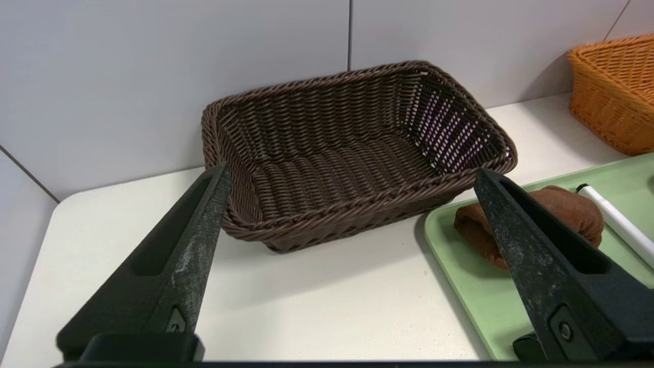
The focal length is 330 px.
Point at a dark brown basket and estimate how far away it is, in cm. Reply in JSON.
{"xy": [353, 148], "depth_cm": 45.4}
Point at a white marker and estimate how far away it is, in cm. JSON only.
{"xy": [619, 223], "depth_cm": 36.3}
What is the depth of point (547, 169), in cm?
43.8
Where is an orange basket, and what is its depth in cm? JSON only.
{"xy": [611, 104], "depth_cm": 43.1}
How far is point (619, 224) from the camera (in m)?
0.363
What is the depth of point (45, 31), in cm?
29.2
